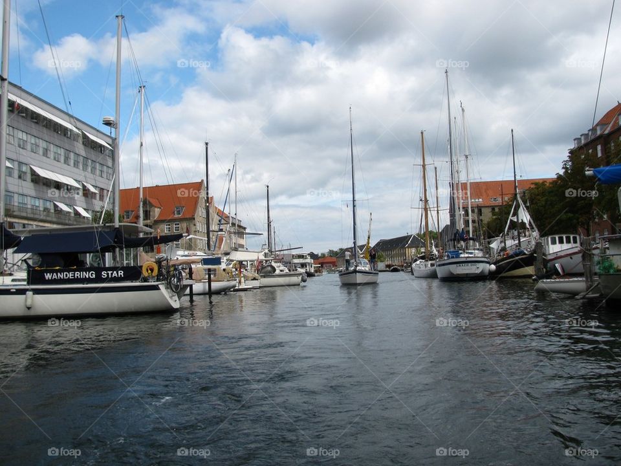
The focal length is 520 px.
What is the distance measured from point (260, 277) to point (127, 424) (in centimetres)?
4784

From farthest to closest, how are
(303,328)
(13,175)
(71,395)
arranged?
1. (13,175)
2. (303,328)
3. (71,395)

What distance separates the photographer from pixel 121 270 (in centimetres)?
2362

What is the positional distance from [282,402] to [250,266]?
64.0m

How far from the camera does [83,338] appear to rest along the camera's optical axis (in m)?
16.8

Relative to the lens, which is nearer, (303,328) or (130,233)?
(303,328)

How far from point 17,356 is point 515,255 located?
42.0 metres

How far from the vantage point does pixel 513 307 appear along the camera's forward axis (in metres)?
22.2

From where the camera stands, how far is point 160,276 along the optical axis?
2534 cm

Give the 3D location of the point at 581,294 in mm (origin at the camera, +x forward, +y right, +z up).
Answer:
(23938, 12400, -2800)

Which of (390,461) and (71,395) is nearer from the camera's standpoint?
(390,461)

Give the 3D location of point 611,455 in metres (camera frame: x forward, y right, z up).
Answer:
(6.19, 3.57, -2.63)

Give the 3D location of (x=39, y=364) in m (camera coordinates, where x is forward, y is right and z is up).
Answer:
(12.58, -6.53, -3.15)

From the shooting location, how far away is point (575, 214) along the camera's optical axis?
53906 millimetres

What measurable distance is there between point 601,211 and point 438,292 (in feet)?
59.6

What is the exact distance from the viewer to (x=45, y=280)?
23000 millimetres

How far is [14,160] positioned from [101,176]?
55.6 feet

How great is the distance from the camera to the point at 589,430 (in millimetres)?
6980

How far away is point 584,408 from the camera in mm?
7840

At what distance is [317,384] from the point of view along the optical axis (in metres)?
9.87

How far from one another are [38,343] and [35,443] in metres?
9.96

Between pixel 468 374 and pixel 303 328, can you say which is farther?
pixel 303 328

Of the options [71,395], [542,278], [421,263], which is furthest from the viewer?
[421,263]
